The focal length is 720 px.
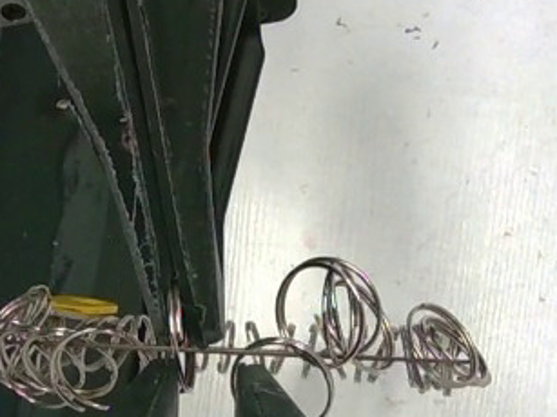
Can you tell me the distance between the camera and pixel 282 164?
429 mm

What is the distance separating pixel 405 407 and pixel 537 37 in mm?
222

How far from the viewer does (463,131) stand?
1.375 feet

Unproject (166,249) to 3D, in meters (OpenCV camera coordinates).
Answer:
(-0.022, 0.008, 0.135)

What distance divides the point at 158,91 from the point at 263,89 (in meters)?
0.32

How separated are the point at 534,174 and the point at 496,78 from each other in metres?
0.06

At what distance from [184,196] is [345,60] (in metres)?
0.33

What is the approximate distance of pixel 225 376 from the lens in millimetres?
398

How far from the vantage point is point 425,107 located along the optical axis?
426 mm

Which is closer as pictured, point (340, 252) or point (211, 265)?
point (211, 265)

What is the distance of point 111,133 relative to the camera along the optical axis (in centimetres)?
12.6

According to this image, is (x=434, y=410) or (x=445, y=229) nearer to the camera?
(x=434, y=410)

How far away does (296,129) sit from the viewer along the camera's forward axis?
0.43 m

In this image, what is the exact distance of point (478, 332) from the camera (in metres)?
0.39

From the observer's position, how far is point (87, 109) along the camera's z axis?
0.406 feet

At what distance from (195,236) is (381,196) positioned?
292 millimetres

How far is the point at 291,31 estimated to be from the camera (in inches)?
17.78

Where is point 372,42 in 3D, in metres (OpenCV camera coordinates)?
(0.055, -0.097, 0.442)

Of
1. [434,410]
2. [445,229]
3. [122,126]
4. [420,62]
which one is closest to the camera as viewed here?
[122,126]

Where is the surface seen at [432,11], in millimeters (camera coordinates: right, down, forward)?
(89, -114, 442)

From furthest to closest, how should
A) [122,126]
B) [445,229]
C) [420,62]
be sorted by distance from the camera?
[420,62]
[445,229]
[122,126]

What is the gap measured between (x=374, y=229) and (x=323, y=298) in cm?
5.0
